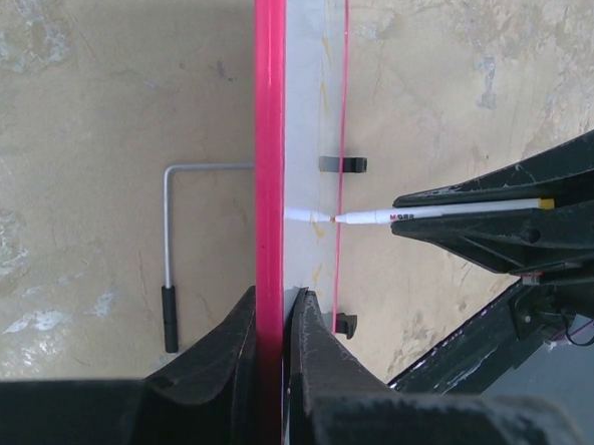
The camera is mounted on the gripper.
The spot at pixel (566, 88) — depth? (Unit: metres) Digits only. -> 0.529
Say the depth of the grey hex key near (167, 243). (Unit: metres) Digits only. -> 0.327
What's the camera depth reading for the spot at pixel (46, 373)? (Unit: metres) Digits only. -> 0.306
